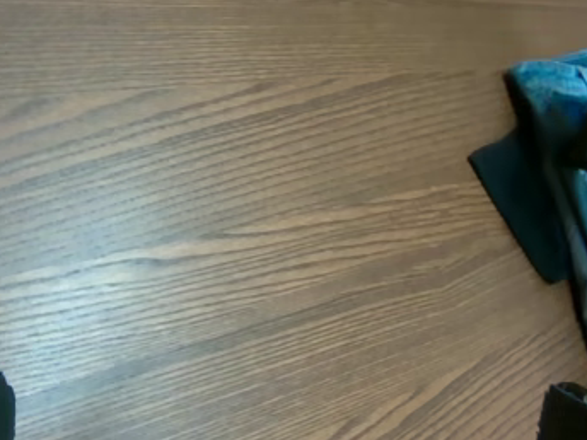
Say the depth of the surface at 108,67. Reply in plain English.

The surface at 108,67 sits 0.409 m from the camera.

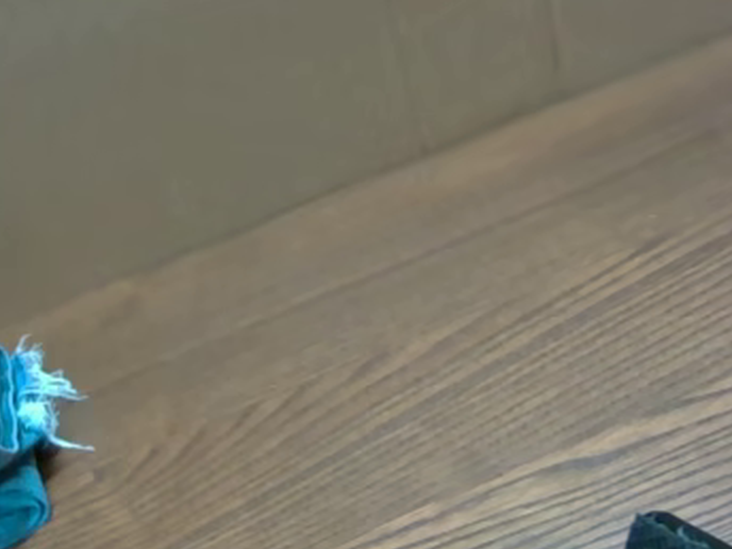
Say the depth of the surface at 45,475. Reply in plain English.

The surface at 45,475 sits 0.396 m from the camera.

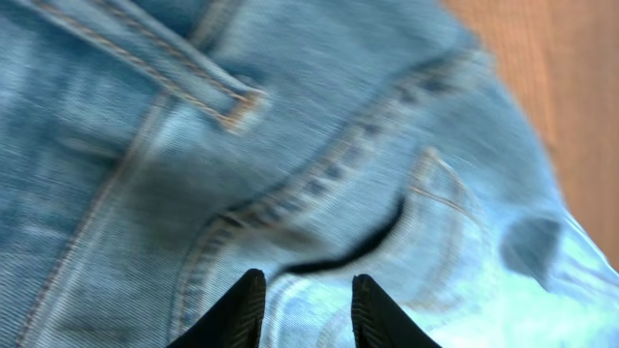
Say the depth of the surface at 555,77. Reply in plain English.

The surface at 555,77 sits 0.264 m from the camera.

